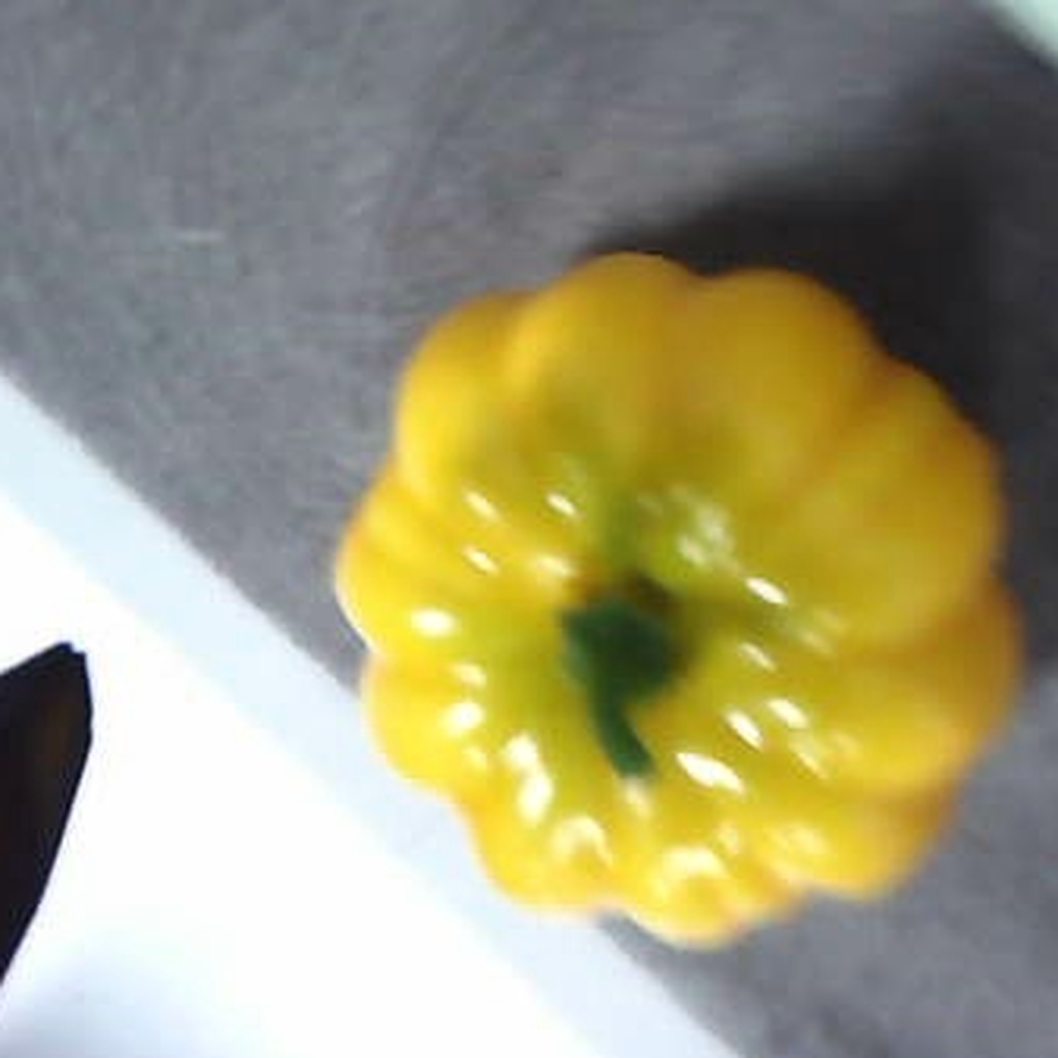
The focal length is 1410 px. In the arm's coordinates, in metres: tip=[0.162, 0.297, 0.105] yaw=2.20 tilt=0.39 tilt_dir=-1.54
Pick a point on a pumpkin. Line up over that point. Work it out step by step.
Pumpkin: pixel (679, 588)
Where the gripper would land: (706, 586)
Error right in the picture: about -0.003 m
Error up in the picture: about 0.000 m
Picture right, in the arm's axes = (cos(yaw), sin(yaw)) = (cos(2.20), sin(2.20)) = (-0.589, 0.808)
Picture up, in the arm's axes = (-sin(yaw), cos(yaw)) = (-0.808, -0.589)
Move = error right * picture right + error up * picture up = -0.003 * (-0.589, 0.808) + 0.000 * (-0.808, -0.589) = (0.002, -0.002) m
Target = tip + move = (0.162, 0.297) + (0.002, -0.002) = (0.164, 0.295) m
Length of the move = sqrt(0.002^2 + (-0.002)^2) = 0.003 m
Already lined up (within 0.02 m)? 0.003 < 0.02, so yes
